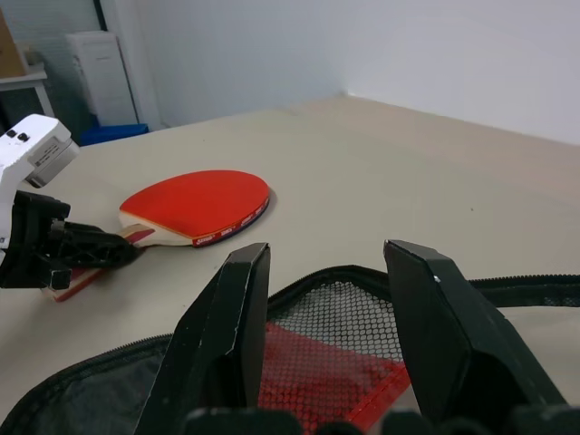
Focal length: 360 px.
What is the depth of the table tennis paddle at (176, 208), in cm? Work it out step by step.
Actual size ≈ 15.0 cm
Endpoints: (120, 208), (265, 208)
Size in the image = 265 - 120 = 145 px
Depth = focal length × actual size / size in the image = 360 × 15.0 / 145 = 37.2 cm
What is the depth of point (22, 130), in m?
0.230
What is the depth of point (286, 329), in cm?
21.6
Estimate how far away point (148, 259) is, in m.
0.312
